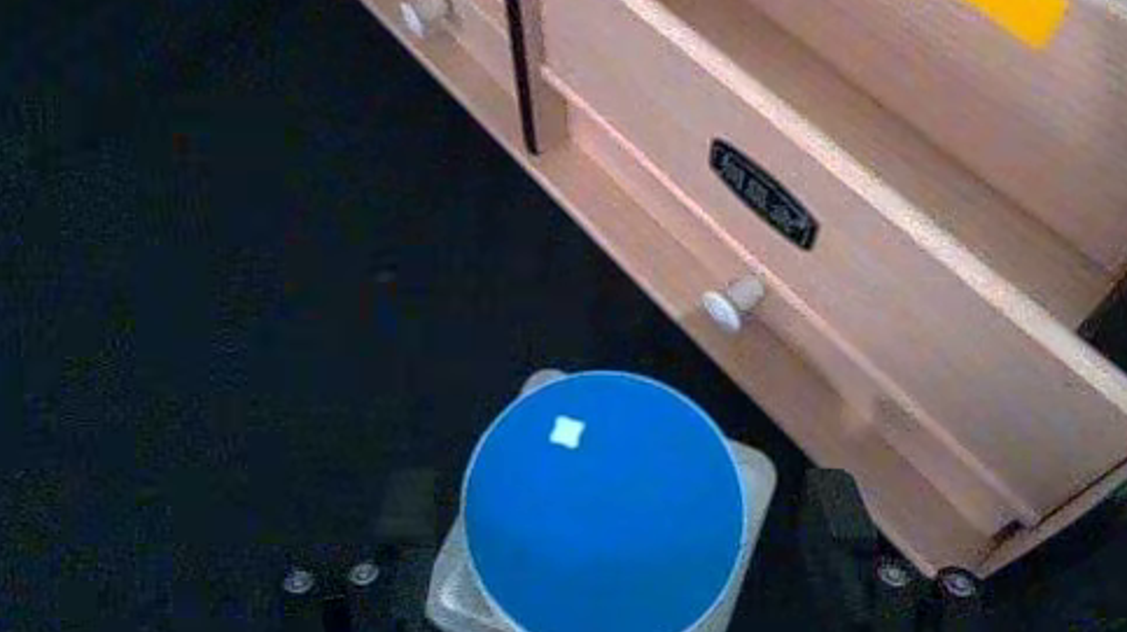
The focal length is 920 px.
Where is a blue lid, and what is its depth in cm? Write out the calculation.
Pixel: (600, 486)
Edge pixels: (469, 547), (738, 480)
Apparent size = √((738 − 469)² + (547 − 480)²) = 277 px
Actual size ≈ 5.1 cm
Depth = focal length × actual size ÷ apparent size = 920 × 5.1 ÷ 277 = 16.9 cm
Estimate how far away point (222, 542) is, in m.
0.223
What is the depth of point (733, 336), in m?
0.242
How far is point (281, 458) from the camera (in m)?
0.234
